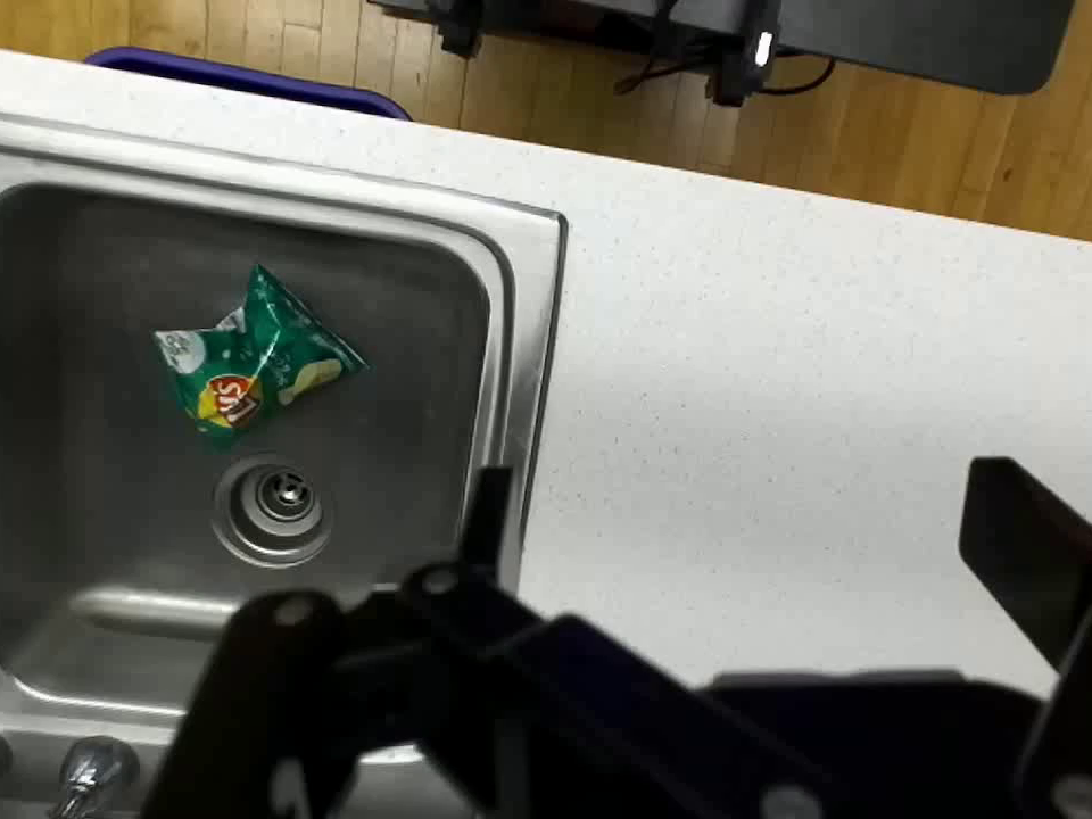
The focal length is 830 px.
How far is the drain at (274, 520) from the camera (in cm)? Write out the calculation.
True size ≈ 11.3 cm
Endpoints: (225, 472), (311, 557)
Apparent size = √((311 - 225)² + (557 - 472)²) = 121 px
Distance from the camera = focal length × true size / apparent size = 830 × 11.3 / 121 = 77.5 cm
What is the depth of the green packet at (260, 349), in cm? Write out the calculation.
True size ≈ 12.4 cm
Endpoints: (181, 403), (312, 315)
Apparent size = √((312 - 181)² + (403 - 315)²) = 158 px
Distance from the camera = focal length × true size / apparent size = 830 × 12.4 / 158 = 65.1 cm
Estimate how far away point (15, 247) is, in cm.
61.4
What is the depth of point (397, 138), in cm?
56.8
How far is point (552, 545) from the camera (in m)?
0.66
